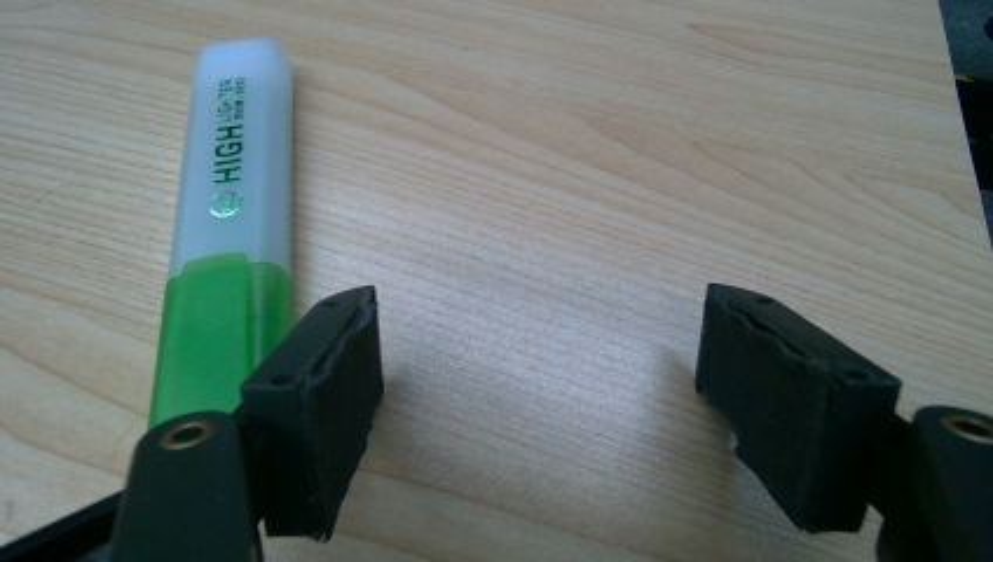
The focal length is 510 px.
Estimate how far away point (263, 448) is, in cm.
6.4
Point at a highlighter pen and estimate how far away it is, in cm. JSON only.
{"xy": [228, 286], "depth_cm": 10.4}
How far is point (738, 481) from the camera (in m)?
0.099
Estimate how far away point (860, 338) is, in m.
0.114
